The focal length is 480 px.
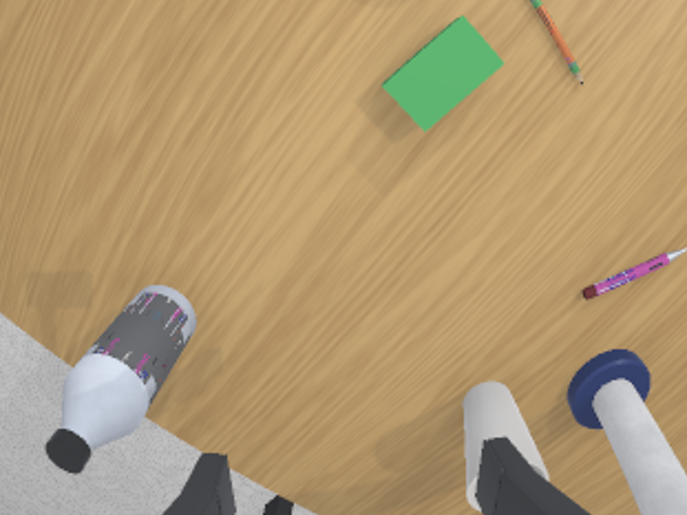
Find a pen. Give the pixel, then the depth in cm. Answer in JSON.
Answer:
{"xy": [551, 27], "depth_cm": 29.7}

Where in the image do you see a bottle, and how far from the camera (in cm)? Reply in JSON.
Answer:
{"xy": [120, 374], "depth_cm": 29.9}

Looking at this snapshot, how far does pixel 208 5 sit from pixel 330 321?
0.915 ft

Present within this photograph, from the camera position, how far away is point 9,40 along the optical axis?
322mm

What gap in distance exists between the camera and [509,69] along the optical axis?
1.045 ft

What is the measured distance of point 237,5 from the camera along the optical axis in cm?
31.2

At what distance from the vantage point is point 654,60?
0.301 metres

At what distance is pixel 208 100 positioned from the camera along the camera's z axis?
342 mm

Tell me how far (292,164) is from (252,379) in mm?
213

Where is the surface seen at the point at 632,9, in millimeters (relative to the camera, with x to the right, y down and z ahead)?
(224, -193, 288)

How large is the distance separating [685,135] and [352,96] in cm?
28.1

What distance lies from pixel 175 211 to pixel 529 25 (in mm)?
315

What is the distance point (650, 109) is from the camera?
31.7 centimetres

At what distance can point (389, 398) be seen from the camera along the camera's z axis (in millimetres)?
443

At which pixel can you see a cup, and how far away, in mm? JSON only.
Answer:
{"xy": [493, 421], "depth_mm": 372}

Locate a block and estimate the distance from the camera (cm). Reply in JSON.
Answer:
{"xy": [442, 74], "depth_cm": 29.6}

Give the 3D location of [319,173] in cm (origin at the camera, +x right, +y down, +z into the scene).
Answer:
(-1.8, -6.4, 36.1)

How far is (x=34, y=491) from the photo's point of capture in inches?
64.08
